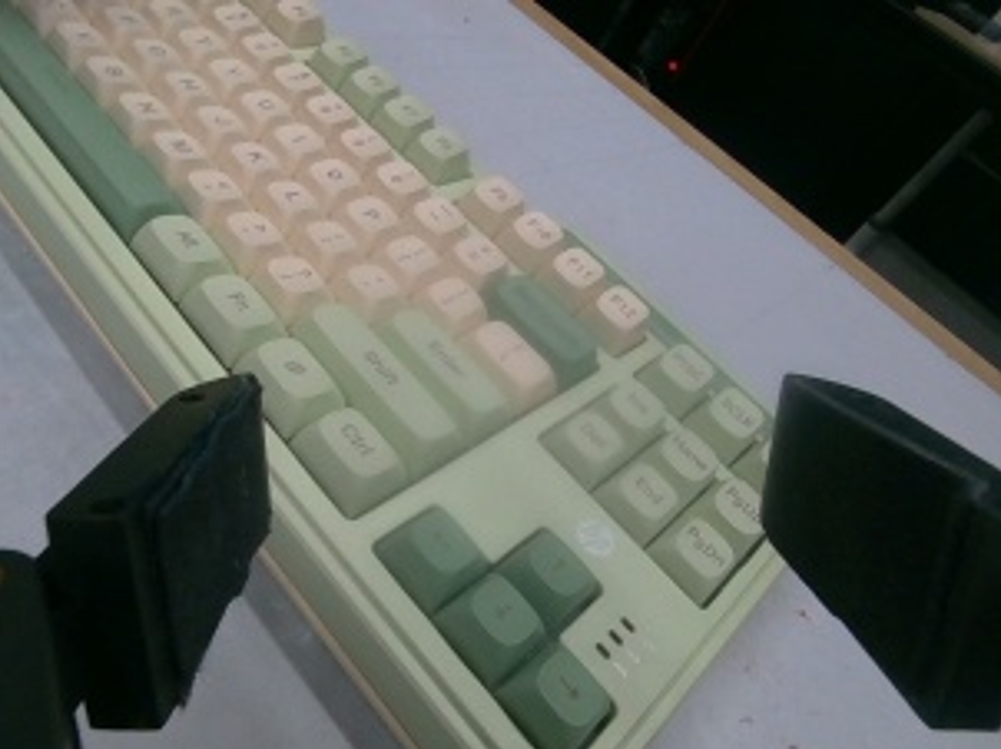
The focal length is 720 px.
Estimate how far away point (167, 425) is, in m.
0.082
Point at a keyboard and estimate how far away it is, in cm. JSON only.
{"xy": [522, 558], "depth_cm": 15.8}
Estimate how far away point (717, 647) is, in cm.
16.7
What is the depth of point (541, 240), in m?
0.229
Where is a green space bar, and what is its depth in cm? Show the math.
Pixel: (117, 173)
Endpoints: (34, 127), (81, 90)
Span in the image = √((81 − 34)² + (127 − 90)²) = 60 px
Physical span ≈ 1.7 cm
Distance from the camera = focal length × physical span ÷ span in the image = 720 × 1.7 ÷ 60 = 20.4 cm
